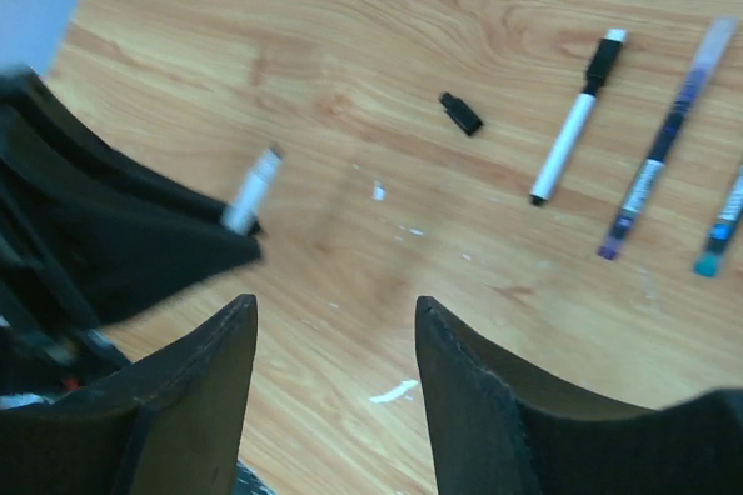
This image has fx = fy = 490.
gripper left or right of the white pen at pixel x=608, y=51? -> Left.
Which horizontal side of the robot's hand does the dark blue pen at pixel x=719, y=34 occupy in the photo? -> Right.
